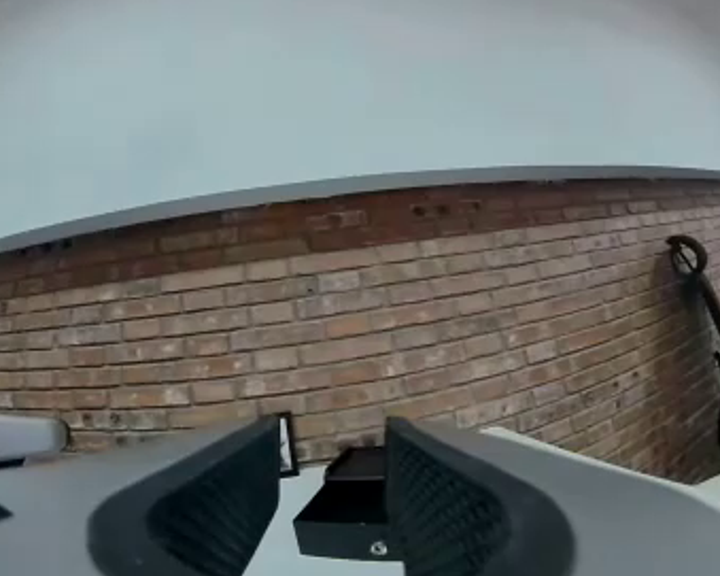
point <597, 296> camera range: 926 mm
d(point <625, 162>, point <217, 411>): 1485 mm
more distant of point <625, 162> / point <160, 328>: point <625, 162>
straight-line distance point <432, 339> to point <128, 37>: 1433 mm
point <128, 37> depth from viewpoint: 777 mm
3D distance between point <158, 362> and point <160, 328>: 89 mm
